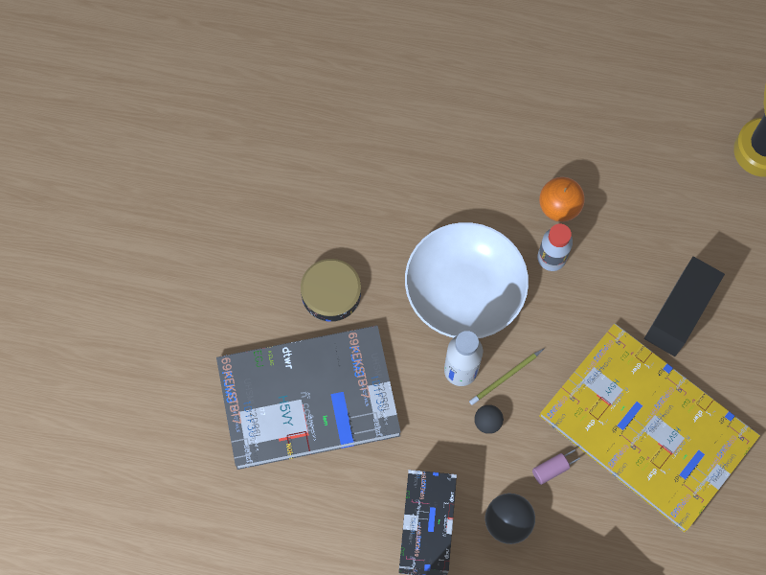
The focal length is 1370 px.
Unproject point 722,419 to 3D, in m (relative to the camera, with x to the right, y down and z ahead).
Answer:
(0.466, 0.181, 1.887)

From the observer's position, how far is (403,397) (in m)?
1.912

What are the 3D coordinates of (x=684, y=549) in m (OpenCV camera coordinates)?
(0.405, 0.352, 1.846)

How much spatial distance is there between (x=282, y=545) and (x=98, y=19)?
85.3 cm

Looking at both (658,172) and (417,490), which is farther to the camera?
(658,172)

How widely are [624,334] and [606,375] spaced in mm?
65

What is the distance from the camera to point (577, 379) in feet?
6.246

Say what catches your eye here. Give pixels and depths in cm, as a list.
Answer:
- ball [509,518]: 179.2 cm
- charger [551,468]: 185.4 cm

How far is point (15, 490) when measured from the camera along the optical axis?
73.55 inches

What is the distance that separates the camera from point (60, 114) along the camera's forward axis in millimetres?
2049

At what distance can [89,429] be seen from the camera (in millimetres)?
1895

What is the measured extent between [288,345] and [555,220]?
0.424 metres

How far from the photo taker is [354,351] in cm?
190.8

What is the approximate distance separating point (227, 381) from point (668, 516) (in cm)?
62.6

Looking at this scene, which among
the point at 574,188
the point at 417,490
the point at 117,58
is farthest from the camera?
the point at 117,58

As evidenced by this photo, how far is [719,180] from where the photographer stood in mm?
2019

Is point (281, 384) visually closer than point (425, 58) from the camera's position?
Yes

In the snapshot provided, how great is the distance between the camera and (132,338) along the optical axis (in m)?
1.938
